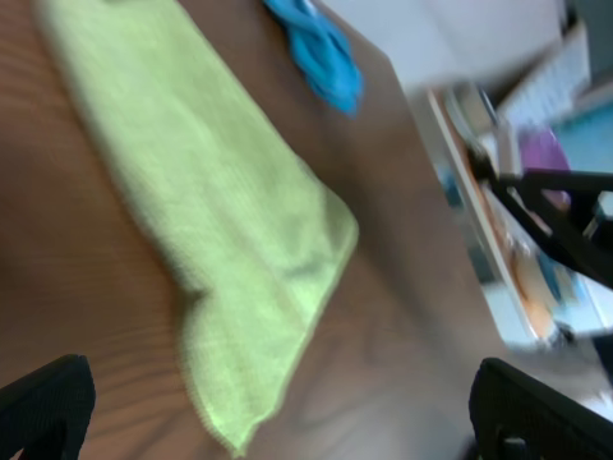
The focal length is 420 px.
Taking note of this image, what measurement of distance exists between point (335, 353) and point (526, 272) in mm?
1007

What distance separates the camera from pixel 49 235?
208 millimetres

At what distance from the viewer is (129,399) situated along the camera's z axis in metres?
0.214

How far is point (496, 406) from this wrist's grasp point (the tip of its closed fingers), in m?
0.047

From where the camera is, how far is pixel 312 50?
543mm

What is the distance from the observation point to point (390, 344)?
1.585 feet

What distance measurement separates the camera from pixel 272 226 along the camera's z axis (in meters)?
0.364

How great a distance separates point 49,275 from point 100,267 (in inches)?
1.12

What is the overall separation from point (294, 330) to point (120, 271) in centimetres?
15.5

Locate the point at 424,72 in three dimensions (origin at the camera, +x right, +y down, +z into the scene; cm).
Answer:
(33.3, -45.0, 120.6)

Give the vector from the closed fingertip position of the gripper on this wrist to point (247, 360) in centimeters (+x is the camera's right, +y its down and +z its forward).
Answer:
(-3.4, 5.7, 19.1)

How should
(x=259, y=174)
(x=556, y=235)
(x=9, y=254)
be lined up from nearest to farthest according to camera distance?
1. (x=9, y=254)
2. (x=556, y=235)
3. (x=259, y=174)

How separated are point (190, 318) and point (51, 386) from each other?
186 mm

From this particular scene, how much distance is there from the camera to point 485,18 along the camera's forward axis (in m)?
1.051

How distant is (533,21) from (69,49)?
1.255 m

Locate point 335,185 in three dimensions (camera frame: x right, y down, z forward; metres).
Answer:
(0.034, -0.054, 0.511)

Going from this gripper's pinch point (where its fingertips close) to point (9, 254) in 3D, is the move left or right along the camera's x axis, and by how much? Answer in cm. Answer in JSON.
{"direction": "left", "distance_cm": 13.6}

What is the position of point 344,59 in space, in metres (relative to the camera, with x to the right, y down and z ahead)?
(0.050, -0.235, 0.576)

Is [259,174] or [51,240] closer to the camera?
[51,240]

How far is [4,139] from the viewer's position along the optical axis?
20.6cm

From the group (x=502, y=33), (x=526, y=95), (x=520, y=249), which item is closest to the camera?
(x=502, y=33)

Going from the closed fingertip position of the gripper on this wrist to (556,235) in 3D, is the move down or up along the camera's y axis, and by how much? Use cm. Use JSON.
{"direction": "up", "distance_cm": 3.1}

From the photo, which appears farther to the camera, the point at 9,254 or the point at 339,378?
the point at 339,378

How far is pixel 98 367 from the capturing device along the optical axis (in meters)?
0.207

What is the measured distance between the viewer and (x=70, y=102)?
247mm

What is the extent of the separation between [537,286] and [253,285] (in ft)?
3.653

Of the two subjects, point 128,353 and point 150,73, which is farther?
point 150,73
